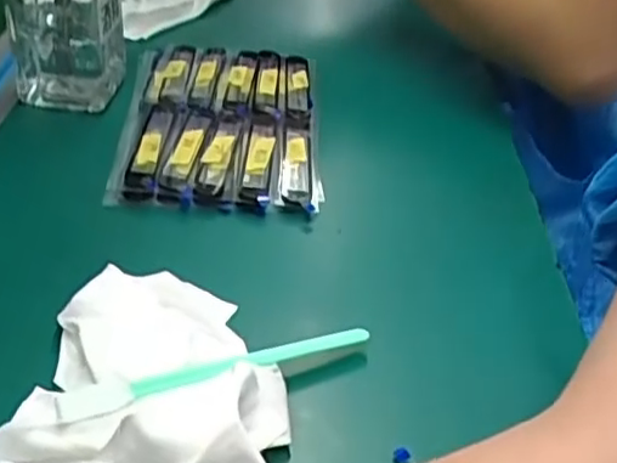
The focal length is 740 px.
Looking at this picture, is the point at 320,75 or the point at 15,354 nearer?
the point at 15,354

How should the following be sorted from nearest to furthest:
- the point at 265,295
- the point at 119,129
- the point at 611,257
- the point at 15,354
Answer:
the point at 15,354 → the point at 611,257 → the point at 119,129 → the point at 265,295

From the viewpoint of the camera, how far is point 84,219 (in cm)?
37.5

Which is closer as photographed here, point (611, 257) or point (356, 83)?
point (611, 257)

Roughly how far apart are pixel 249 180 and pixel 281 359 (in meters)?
0.115

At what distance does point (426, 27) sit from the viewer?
51.6 centimetres

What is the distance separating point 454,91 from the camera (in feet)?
1.765

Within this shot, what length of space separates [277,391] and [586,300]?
0.348m

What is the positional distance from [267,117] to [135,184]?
0.094m

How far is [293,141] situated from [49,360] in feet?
0.591

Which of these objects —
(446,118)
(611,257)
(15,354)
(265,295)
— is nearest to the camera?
(15,354)

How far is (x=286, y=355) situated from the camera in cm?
28.9

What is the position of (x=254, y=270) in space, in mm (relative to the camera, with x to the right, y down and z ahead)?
(-45, 32, 621)

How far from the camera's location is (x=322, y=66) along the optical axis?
559 mm

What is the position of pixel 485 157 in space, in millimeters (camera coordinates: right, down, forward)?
(135, -57, 565)

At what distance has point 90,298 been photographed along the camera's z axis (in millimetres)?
303

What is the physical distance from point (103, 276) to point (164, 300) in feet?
0.092

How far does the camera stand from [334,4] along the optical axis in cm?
70.7

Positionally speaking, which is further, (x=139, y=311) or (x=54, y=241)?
(x=54, y=241)

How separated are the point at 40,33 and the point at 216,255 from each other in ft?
0.798

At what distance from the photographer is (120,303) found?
1.000ft

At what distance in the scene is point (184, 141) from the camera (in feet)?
1.303

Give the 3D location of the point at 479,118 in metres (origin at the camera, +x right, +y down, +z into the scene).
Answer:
(0.127, -0.084, 0.551)
